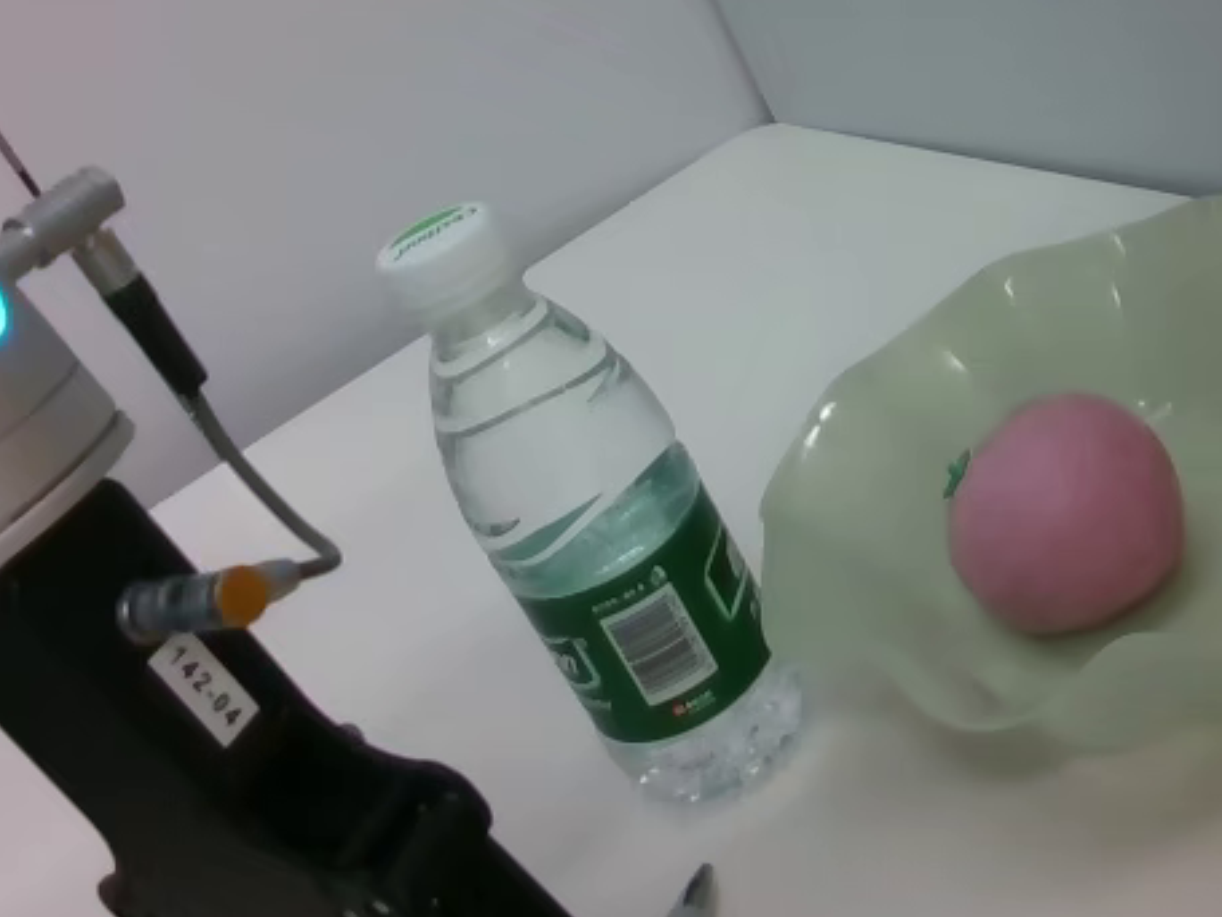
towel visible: No
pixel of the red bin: Not in the image
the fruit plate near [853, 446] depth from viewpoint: 0.503 m
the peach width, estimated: 0.066 m
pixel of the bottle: [590, 526]
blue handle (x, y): No blue handle in this image
